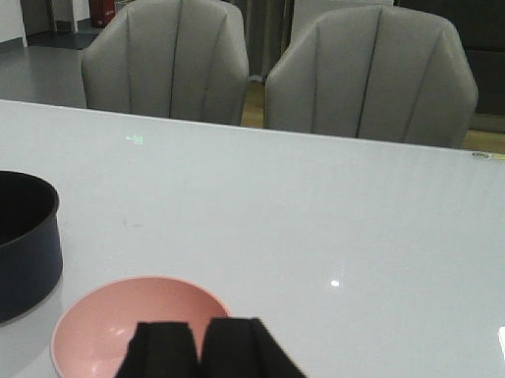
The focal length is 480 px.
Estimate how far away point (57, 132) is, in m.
0.876
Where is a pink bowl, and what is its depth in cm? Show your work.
Position in the image: (93, 333)
Edges: (55, 367), (206, 292)
Apparent size = sqrt((206 - 55)^2 + (367 - 292)^2) = 169 px
Actual size ≈ 13.5 cm
Distance from the camera = focal length * actual size / apparent size = 480 * 13.5 / 169 = 38.3 cm
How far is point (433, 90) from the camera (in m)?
1.114
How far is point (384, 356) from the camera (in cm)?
41.4
